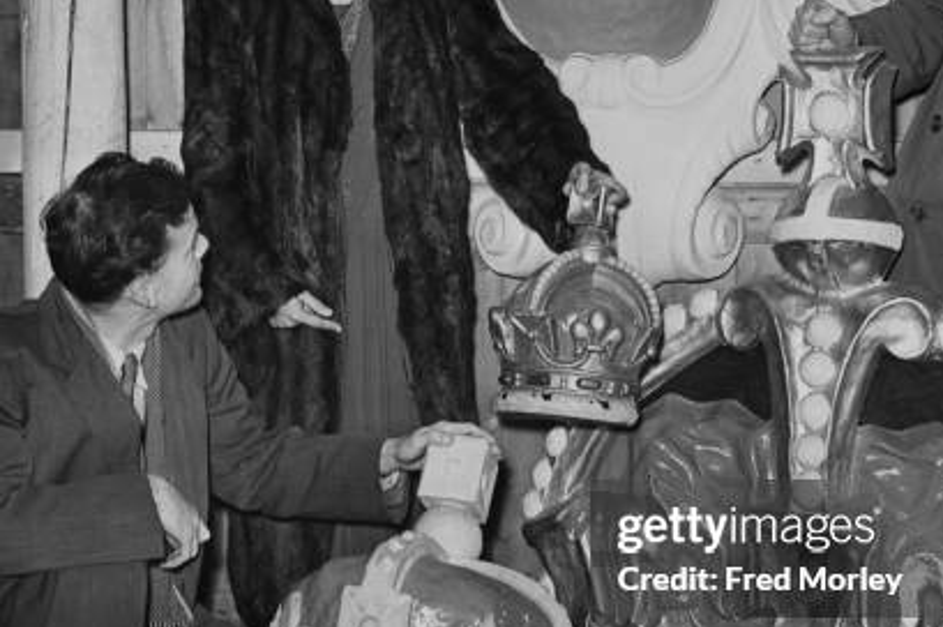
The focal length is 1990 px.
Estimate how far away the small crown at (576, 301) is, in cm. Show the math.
Endpoints: (590, 177), (590, 426)
Real size ≈ 36.9 cm
Size in the image = 426 − 177 = 249 px
Depth = focal length × real size / size in the image = 1990 × 36.9 / 249 = 294.9 cm
